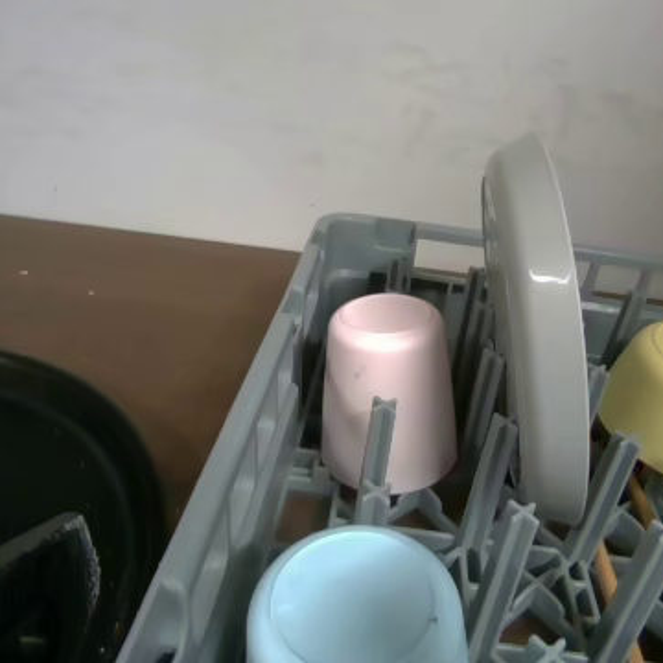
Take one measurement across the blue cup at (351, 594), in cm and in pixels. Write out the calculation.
True size ≈ 5.5 cm
Edges: (255, 594), (457, 594)
Size in the image = 457 - 255 = 202 px
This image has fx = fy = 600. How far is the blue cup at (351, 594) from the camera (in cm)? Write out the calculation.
Depth = focal length · true size / size in the image = 600 · 5.5 / 202 = 16.3 cm
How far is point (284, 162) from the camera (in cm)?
57.9
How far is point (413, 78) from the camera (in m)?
0.537
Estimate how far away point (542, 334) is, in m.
0.206
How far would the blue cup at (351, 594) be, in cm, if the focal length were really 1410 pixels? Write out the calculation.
Depth = focal length · true size / size in the image = 1410 · 5.5 / 202 = 38.4 cm
